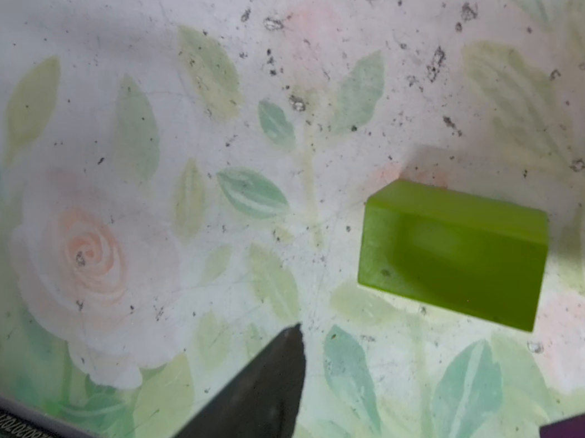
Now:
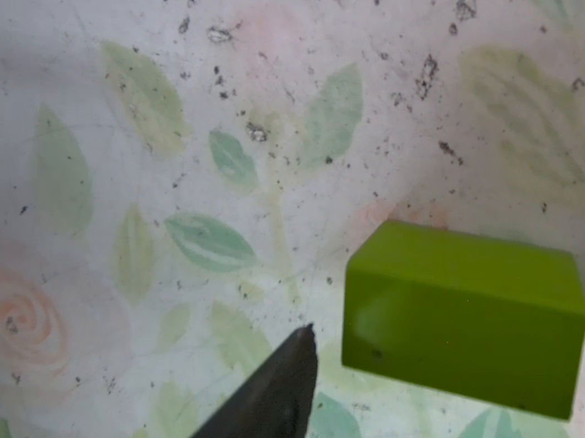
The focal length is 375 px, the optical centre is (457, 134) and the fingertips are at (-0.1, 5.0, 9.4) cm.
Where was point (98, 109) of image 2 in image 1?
[171, 79]
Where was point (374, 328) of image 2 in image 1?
[385, 253]
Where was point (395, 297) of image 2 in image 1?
[403, 228]
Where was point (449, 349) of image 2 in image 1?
[442, 271]
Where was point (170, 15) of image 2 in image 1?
[235, 7]
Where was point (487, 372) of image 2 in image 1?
[471, 291]
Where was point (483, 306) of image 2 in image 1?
[470, 237]
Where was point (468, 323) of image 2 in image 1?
[458, 250]
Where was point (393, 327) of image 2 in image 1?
[400, 252]
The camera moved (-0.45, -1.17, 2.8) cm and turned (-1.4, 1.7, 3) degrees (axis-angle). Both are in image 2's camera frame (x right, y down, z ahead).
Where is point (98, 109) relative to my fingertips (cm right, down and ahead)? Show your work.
Match in image 1: (171, 79)
Lens distortion: small
Without the rotation = (171, 79) rotated by (1.4, -1.7, -3) degrees = (149, 84)
Shift in x = 149 - 98 = 51 px
Pixels from centre = 149 - 457 = -308 px
Depth = (focal length · move right - pixels from centre · move ahead) / shift = (375 · (-0.45) - (-308) · 2.8) / 51 = (-168.75 - (-862.4)) / 51 = 693.65 / 51 = 13.6 cm
Right of the camera = (x - centre x) · depth / focal length = (98 - 457) · 13.6 / 375 = -13.0 cm
Down from the camera = (y - centre y) · depth / focal length = (109 - 134) · 13.6 / 375 = -0.9 cm
Offset = (right, down, depth) - fingertips = (-13.0, -0.9, 13.6) - (-0.1, 5.0, 9.4) = (-12.9, -5.9, 4.2) cm
Is that point where the fingertips would close? no
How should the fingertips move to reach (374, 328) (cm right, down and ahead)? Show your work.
Match in image 1: (385, 253)
Lens distortion: small
Without the rotation = (385, 253) rotated by (1.4, -1.7, -3) degrees = (380, 248)
Shift in y = 248 - 328 = -80 px
Pixels from centre = 248 - 134 = 114 px
Depth = (focal length · move down - pixels from centre · move ahead) / shift = (375 · (-1.17) - 114 · 2.8) / (-80) = (-438.75 - 319.2) / (-80) = -757.95 / (-80) = 9.5 cm
Right of the camera ≈ -2.1 cm
Down from the camera ≈ 4.6 cm
Offset = (right, down, depth) - fingertips = (-2.1, 4.6, 9.5) - (-0.1, 5.0, 9.4) = (-2.0, -0.4, 0.1) cm
Is that point where the fingertips would close? maybe
